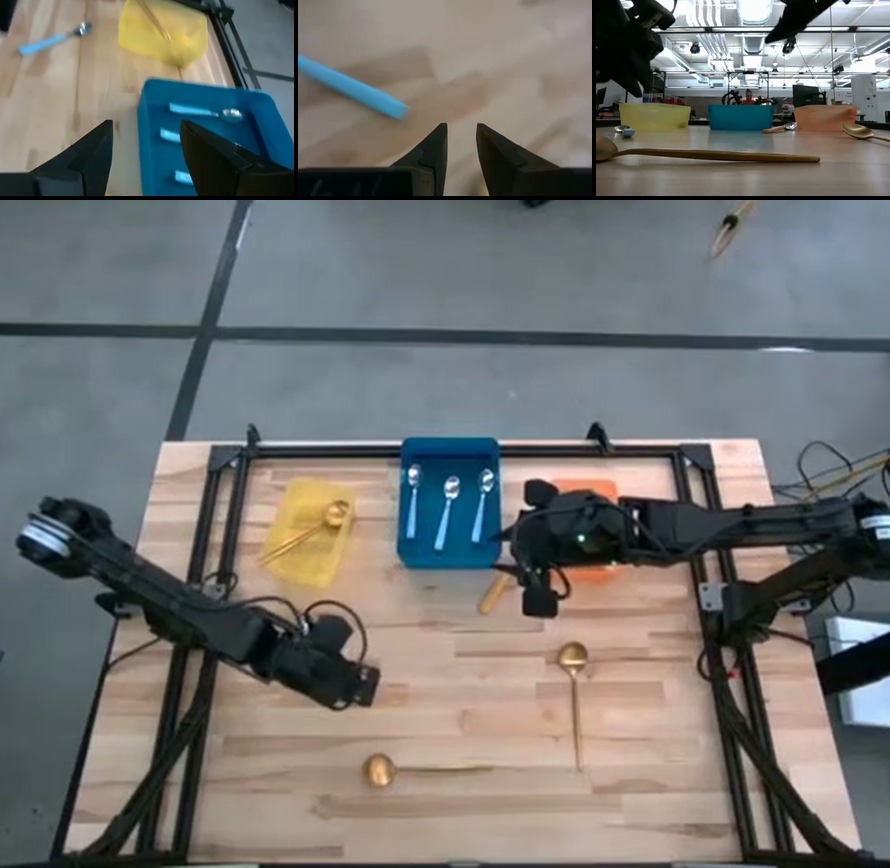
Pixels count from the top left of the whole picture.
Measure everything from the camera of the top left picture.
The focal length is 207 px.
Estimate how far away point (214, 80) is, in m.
0.463
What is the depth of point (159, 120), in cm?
36.9
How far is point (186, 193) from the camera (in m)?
0.314
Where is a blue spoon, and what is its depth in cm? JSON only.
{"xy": [52, 39], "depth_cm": 40.3}
